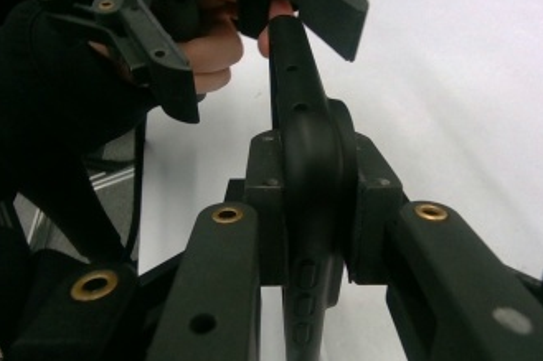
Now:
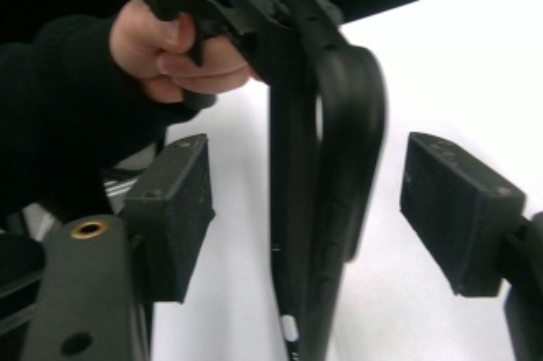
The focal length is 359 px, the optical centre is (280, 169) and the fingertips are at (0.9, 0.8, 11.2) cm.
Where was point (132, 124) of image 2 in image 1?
[111, 110]
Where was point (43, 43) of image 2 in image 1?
[15, 24]
